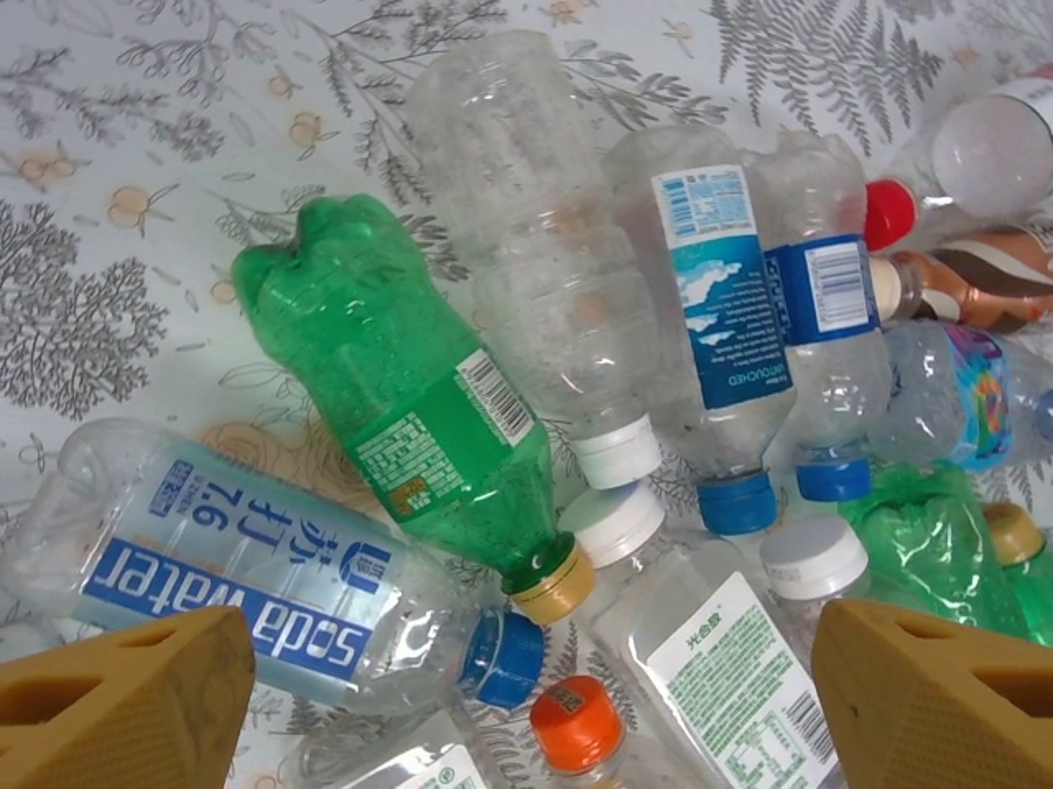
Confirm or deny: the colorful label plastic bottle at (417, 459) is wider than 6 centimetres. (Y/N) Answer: N
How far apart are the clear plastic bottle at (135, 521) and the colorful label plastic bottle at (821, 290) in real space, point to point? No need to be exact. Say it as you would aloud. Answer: twenty-five centimetres
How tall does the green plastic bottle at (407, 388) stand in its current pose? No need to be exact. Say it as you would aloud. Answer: six centimetres
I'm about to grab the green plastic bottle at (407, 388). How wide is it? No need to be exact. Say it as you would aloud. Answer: five centimetres
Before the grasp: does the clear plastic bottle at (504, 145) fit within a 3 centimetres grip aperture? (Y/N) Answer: N
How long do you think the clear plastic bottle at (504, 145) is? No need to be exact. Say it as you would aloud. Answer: sixteen centimetres
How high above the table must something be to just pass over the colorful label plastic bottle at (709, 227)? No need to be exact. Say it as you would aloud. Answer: six centimetres
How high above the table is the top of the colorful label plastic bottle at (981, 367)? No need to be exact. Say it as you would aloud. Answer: five centimetres
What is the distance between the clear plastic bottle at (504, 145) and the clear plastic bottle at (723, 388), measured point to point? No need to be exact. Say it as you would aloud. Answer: twelve centimetres
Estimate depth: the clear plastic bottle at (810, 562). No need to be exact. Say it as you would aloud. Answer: twenty-six centimetres
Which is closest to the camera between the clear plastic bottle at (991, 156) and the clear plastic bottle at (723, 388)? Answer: the clear plastic bottle at (723, 388)
